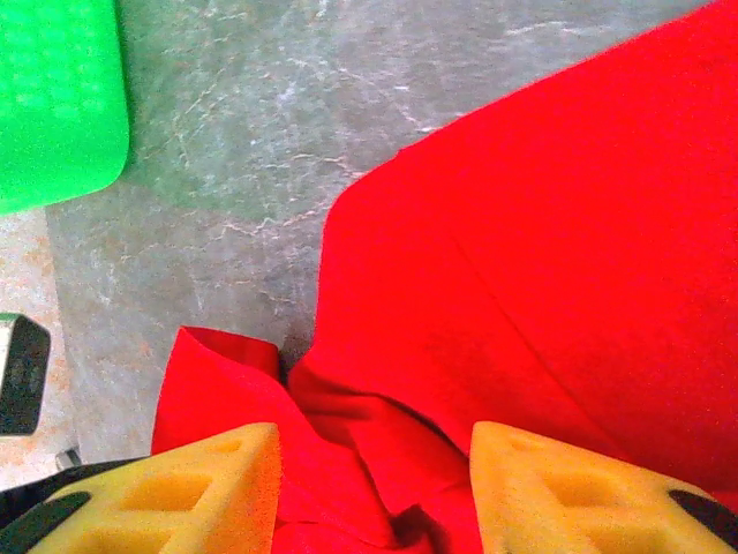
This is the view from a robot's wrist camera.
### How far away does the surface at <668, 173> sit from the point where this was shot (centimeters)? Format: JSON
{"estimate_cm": 7.8}

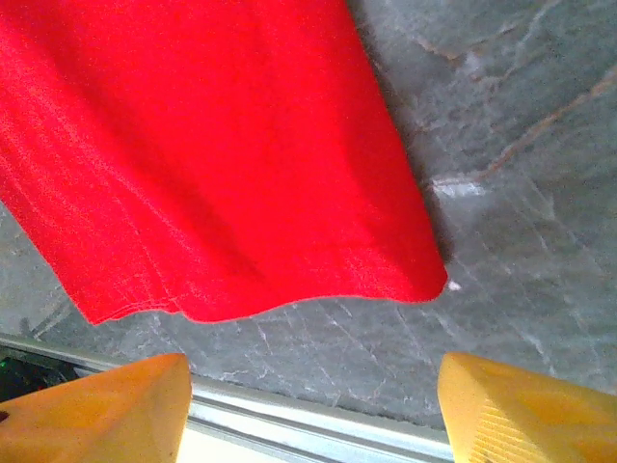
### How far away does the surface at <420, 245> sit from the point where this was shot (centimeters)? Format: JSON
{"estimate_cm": 10.4}

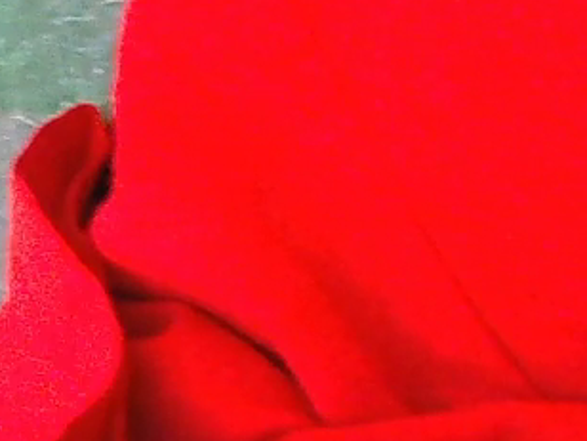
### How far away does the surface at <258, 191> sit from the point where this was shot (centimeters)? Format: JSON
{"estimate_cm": 10.9}

